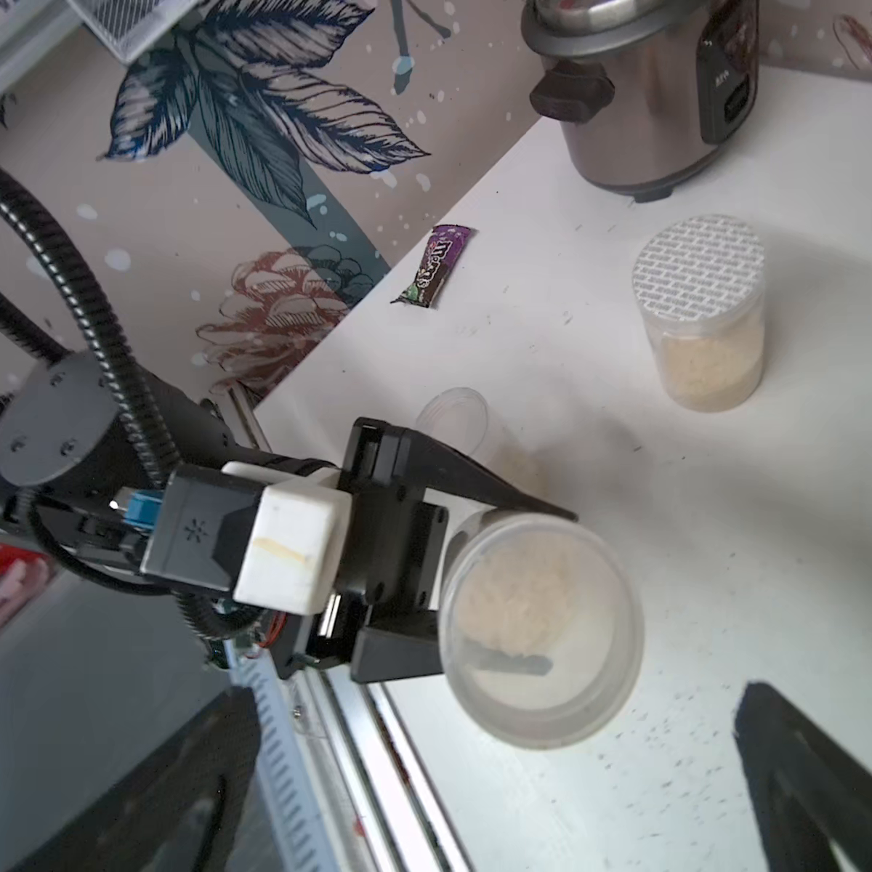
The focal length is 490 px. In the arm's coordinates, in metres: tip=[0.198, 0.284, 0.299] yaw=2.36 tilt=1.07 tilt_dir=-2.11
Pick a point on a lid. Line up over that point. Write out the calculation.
Lid: pixel (541, 627)
Spot straight below the gripper: (561, 721)
Error right in the picture ≈ -0.001 m
Error up in the picture ≈ 0.020 m
Picture right, in the arm's axes = (cos(yaw), sin(yaw)) = (cos(2.36), sin(2.36)) = (-0.710, 0.704)
Picture up, in the arm's axes = (-sin(yaw), cos(yaw)) = (-0.704, -0.710)
Move = error right * picture right + error up * picture up = -0.001 * (-0.710, 0.704) + 0.020 * (-0.704, -0.710) = (-0.013, -0.015) m
Goal = tip + move = (0.198, 0.284) + (-0.013, -0.015) = (0.185, 0.269) m
Distance to move = sqrt((-0.013)^2 + (-0.015)^2) = 0.01985 m
Already lined up (within 0.02 m)? 0.01985 < 0.02, so yes
